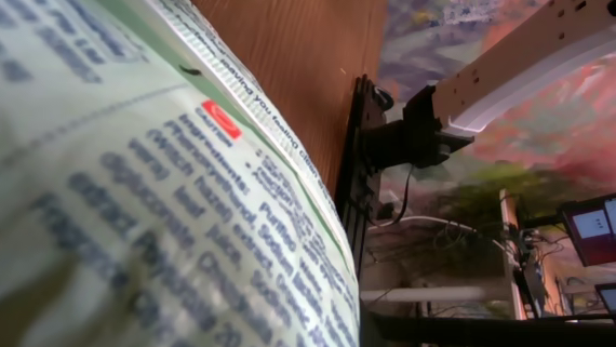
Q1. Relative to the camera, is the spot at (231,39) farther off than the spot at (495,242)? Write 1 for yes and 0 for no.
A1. 0

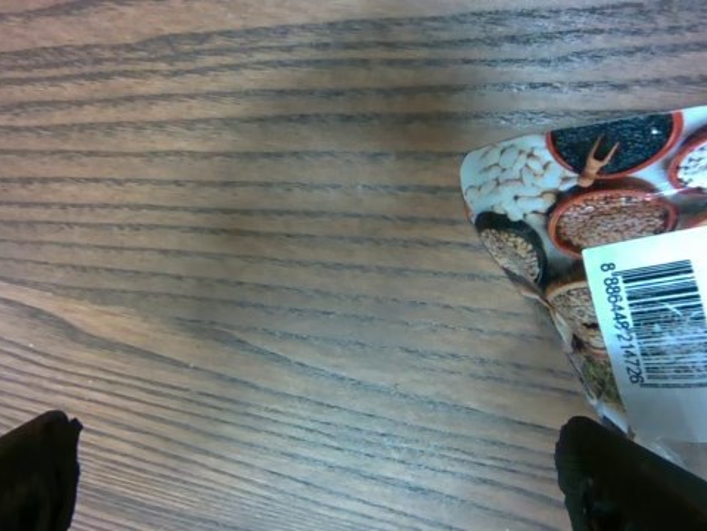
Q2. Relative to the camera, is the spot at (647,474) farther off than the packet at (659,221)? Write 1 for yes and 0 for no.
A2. 0

